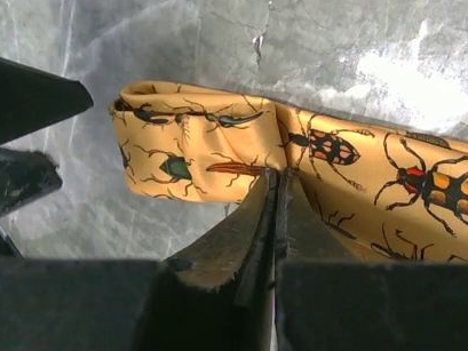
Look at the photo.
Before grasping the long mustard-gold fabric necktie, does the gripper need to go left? No.
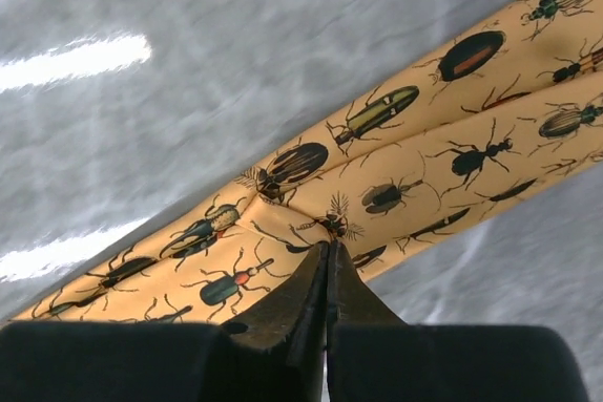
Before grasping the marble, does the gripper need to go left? Yes.
